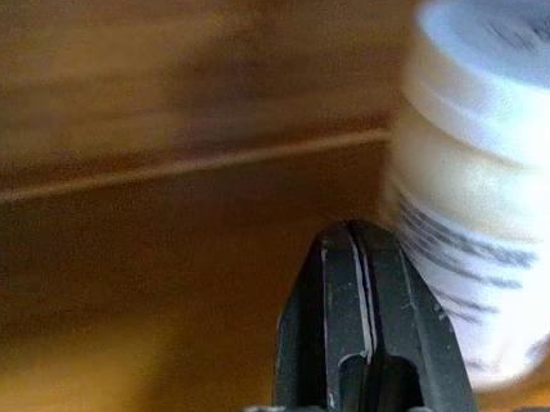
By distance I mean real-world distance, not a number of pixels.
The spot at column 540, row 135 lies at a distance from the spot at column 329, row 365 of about 5.2 centimeters.
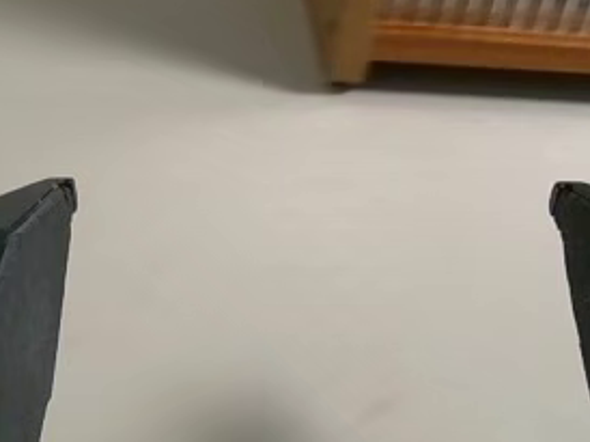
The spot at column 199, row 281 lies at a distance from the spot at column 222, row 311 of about 0.9 centimeters.
